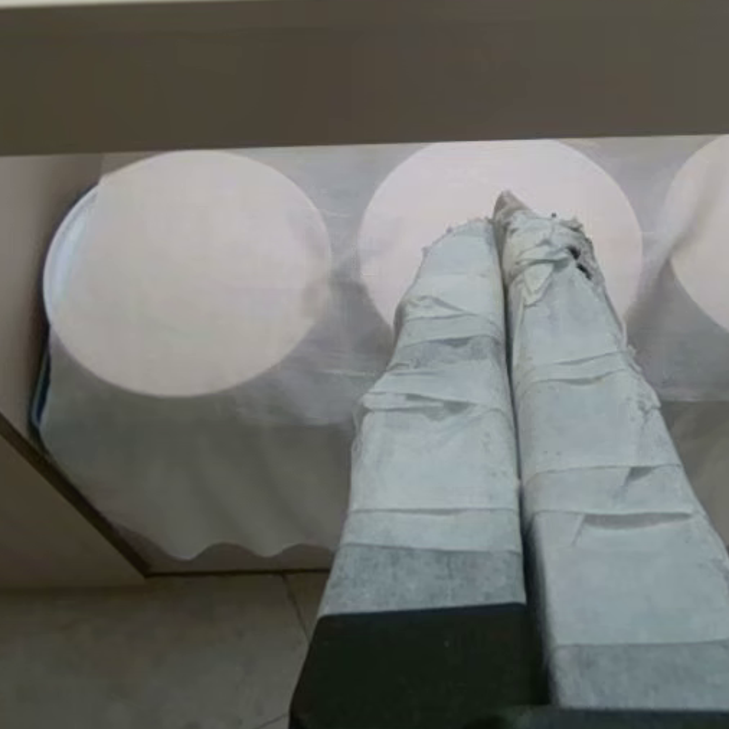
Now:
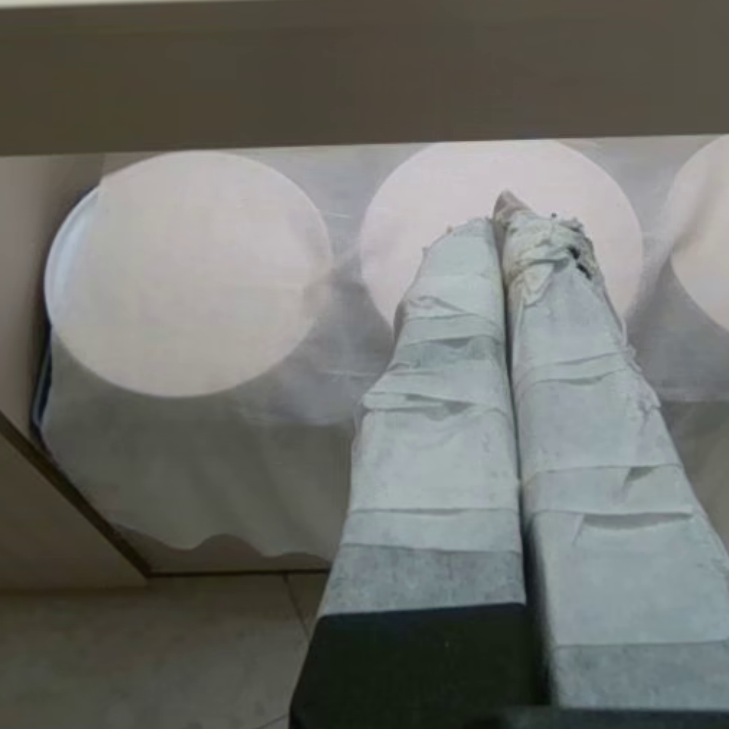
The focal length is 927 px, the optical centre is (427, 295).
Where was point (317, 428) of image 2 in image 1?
[316, 428]
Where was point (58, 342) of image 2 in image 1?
[57, 342]
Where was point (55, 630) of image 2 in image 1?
[54, 629]
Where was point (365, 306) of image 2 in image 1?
[364, 306]
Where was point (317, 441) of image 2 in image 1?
[316, 441]
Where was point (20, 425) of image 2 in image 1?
[19, 426]
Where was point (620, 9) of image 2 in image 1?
[620, 10]
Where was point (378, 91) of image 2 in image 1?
[377, 92]
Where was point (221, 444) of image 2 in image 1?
[220, 444]
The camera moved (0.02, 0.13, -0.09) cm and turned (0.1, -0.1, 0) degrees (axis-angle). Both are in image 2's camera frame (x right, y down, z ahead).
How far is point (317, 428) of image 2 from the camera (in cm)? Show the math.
Same point in image 1: (316, 428)
Lens distortion: small
With the camera's turn undone = (316, 428) rotated by (-0.1, 0.1, 0) degrees = (318, 430)
Shift in y = 430 - 428 = 2 px, too small to triangulate
Depth by eye: about 76.1 cm
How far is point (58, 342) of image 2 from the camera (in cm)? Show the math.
Same point in image 1: (57, 342)
Lens distortion: small
With the camera's turn undone = (57, 342) rotated by (-0.1, 0.1, 0) degrees = (59, 344)
Shift in y = 344 - 342 = 2 px, too small to triangulate
Depth by eye: about 75.9 cm
